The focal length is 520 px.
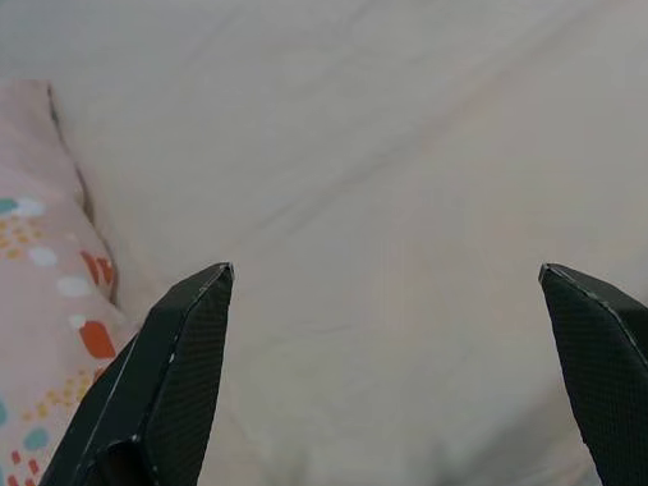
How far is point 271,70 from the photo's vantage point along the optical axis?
0.521 metres

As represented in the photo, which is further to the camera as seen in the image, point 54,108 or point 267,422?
point 54,108

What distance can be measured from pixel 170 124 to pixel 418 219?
0.300m

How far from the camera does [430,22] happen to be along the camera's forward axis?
0.467 meters

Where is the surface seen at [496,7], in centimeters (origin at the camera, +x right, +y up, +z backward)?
(15.5, 21.1, -44.4)

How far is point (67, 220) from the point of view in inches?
18.68

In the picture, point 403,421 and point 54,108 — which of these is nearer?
point 403,421

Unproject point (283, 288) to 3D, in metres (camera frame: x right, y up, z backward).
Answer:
(-0.031, -0.035, -0.403)

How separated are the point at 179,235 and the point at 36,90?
363 millimetres

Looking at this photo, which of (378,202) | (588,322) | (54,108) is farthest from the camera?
(54,108)

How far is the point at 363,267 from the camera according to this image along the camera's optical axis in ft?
1.263

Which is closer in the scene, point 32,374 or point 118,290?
point 32,374

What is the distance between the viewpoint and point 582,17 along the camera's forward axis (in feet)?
1.330

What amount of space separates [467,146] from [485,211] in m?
0.060

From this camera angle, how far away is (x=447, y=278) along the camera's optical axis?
0.357m

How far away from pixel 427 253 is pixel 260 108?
0.775 feet

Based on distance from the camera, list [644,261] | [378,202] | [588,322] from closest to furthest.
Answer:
[588,322] < [644,261] < [378,202]

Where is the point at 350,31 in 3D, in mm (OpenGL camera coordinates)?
(27, 211, -502)

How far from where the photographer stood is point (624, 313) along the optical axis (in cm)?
8.5

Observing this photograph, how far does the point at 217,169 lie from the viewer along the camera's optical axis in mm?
486

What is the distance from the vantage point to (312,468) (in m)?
0.338

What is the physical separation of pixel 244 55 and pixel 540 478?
46.9 cm

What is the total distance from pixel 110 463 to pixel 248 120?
45.8 cm
